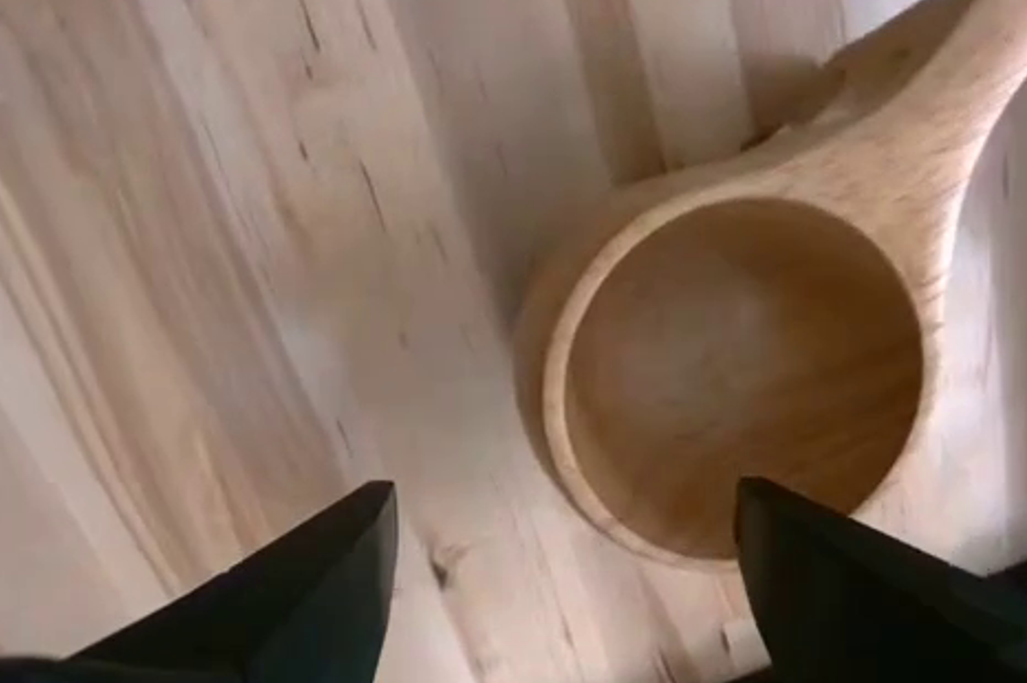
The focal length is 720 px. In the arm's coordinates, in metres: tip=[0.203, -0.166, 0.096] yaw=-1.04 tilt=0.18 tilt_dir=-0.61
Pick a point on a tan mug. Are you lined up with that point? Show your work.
Tan mug: at (737, 375)
Going straight down, the gripper lands at: (513, 396)
Gap right in the image ≈ 0.070 m
Gap up in the image ≈ -0.006 m (as if seen from straight overhead; perspective puts the point's pixel above the landing spot)
Image right, in the arm's axes = (cos(yaw), sin(yaw)) = (cos(-1.04), sin(-1.04)) = (0.506, -0.862)
Image up, in the arm's axes = (-sin(yaw), cos(yaw)) = (0.862, 0.506)
Move = gap right * image right + gap up * image up = 0.070 * (0.506, -0.862) + (-0.006) * (0.862, 0.506) = (0.030, -0.063) m
New position = tip + move = (0.203, -0.166) + (0.030, -0.063) = (0.233, -0.229) m
Length of the move = sqrt(0.030^2 + (-0.063)^2) = 0.070 m
Lined up (within 0.02 m)? 0.070 >= 0.02, so no
